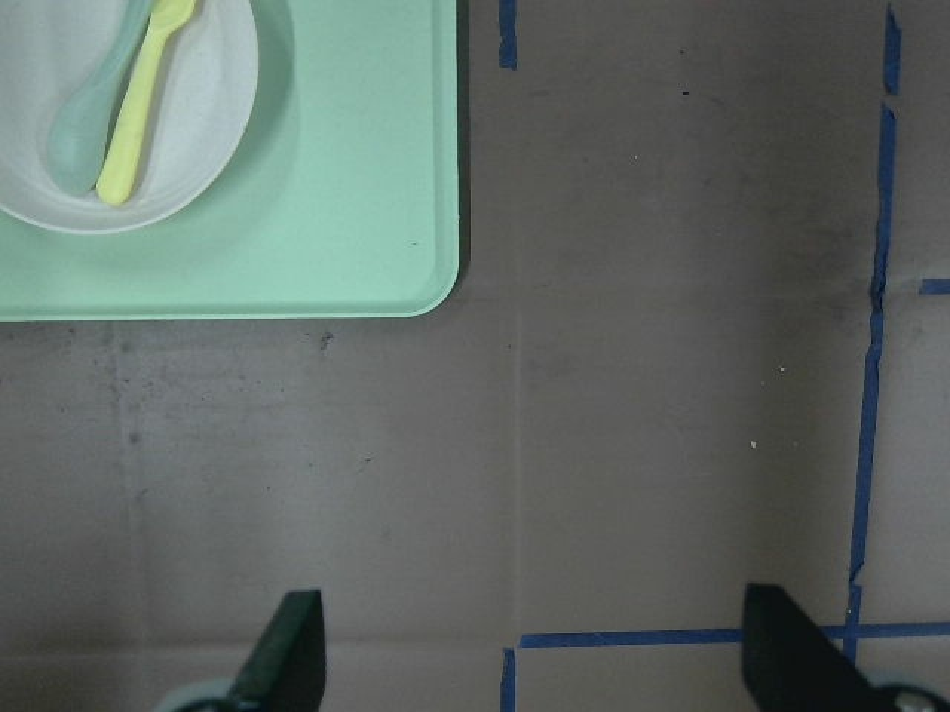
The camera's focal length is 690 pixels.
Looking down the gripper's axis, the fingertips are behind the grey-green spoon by 26.6 centimetres.
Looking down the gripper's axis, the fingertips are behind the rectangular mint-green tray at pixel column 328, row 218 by 27.8 centimetres.
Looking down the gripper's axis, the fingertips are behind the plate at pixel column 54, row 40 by 26.8 centimetres.
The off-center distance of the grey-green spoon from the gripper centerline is 24.8 centimetres to the left.
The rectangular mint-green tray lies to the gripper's left.
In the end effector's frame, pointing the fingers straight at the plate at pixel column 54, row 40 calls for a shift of 26.3 centimetres to the left and 21.5 centimetres up.
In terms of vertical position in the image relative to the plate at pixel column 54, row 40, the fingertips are further down.
